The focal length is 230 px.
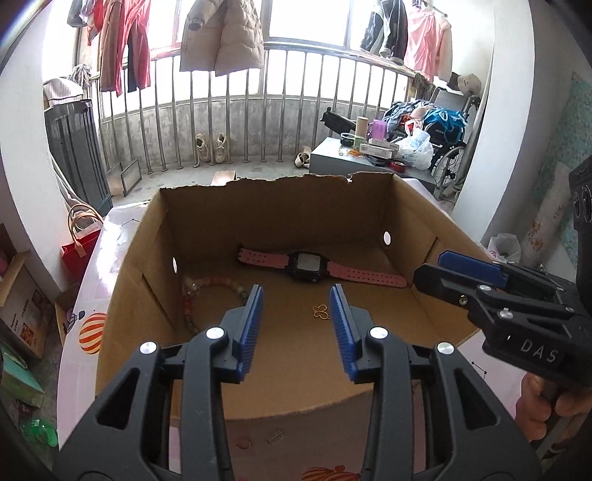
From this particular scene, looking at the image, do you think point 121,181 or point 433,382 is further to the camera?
point 121,181

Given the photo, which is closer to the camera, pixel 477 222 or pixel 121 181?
pixel 477 222

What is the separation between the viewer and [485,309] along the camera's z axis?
7.3 cm

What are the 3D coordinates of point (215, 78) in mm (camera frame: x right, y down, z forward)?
(-624, -1200, 1346)

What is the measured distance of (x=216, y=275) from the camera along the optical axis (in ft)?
0.866

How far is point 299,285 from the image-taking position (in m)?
0.267

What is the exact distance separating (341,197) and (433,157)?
139.3 centimetres

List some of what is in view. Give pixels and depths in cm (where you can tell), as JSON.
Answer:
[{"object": "barred window", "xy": [296, 92]}, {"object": "box", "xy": [281, 191], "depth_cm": 25.2}, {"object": "butterfly charm", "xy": [321, 312], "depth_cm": 24.0}]

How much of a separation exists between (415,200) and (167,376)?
281mm

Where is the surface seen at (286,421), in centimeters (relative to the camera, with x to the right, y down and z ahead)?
(-1.0, 15.9, 14.6)

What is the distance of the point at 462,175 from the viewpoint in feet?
4.063

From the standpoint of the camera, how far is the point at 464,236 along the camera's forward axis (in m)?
0.180

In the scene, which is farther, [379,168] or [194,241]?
[379,168]

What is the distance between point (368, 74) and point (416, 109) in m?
0.695

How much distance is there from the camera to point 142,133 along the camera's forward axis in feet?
4.648

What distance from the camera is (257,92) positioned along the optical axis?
1.512m

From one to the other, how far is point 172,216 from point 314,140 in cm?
188.3

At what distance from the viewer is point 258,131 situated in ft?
5.699
